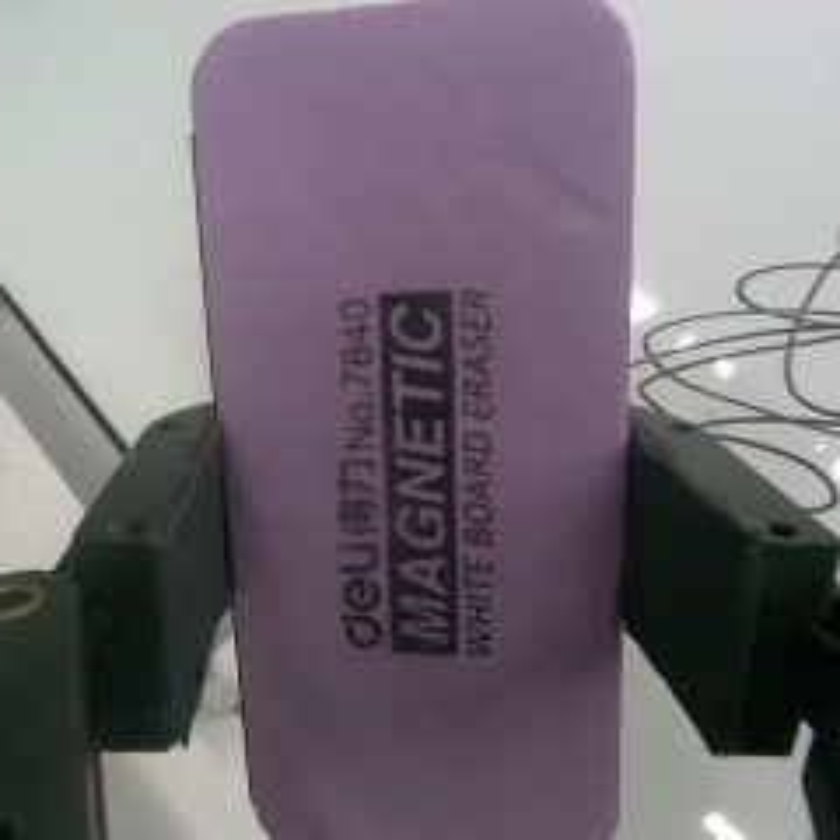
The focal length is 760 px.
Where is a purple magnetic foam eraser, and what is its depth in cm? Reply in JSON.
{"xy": [414, 131], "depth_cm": 8.1}
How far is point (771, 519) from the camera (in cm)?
6.8
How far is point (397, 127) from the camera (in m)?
0.081
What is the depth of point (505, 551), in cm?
8.8
